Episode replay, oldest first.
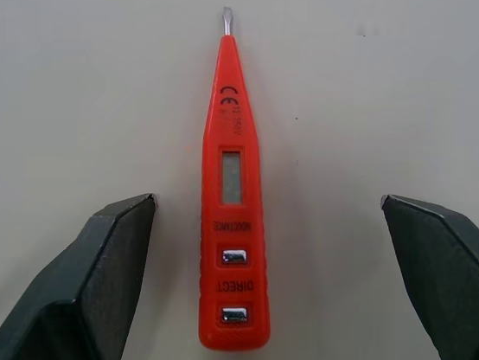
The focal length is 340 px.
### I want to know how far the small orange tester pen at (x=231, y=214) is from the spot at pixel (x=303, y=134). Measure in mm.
42 millimetres.

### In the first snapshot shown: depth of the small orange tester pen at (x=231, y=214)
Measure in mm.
94 millimetres.

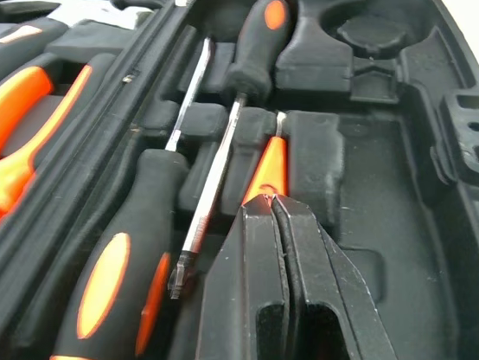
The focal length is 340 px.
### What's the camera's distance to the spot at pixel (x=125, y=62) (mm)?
161 millimetres.

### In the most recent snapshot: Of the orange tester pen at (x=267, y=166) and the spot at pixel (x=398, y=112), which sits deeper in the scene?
The spot at pixel (x=398, y=112).

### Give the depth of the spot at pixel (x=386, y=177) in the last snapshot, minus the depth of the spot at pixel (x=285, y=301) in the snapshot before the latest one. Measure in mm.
38 millimetres.

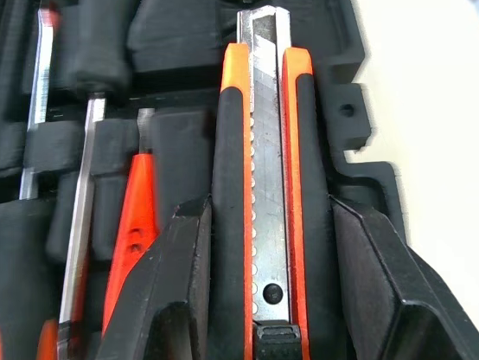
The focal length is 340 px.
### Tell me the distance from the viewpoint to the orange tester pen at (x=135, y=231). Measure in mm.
105 millimetres.

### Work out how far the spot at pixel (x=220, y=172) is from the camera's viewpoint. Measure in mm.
92 millimetres.

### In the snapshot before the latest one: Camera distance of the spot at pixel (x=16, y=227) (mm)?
105 millimetres.

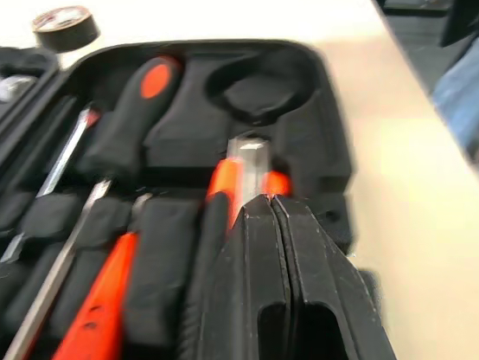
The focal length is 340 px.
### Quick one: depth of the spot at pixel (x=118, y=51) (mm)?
203 millimetres.

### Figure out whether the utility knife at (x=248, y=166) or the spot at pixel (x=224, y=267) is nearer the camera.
The spot at pixel (x=224, y=267).

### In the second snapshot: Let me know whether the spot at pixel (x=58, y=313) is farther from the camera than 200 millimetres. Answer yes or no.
No.

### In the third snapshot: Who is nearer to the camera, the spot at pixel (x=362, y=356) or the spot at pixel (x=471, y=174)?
The spot at pixel (x=362, y=356).

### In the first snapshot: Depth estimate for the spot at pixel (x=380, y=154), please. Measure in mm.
118 millimetres.

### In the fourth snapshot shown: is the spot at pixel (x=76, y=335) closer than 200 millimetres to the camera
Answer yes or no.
Yes.

